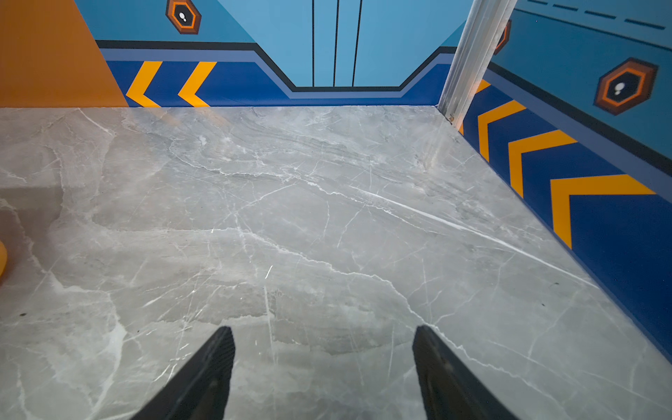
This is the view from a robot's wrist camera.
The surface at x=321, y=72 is 4 cm above the work surface.
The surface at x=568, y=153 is 3 cm above the work surface.
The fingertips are 8 cm off the work surface.
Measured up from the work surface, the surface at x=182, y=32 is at 9 cm.
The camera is 18 cm above the work surface.
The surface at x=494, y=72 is 6 cm above the work surface.
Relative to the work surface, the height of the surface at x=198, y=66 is 4 cm.
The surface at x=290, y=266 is 0 cm above the work surface.
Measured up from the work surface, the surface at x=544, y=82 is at 8 cm.
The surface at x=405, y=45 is 8 cm above the work surface.
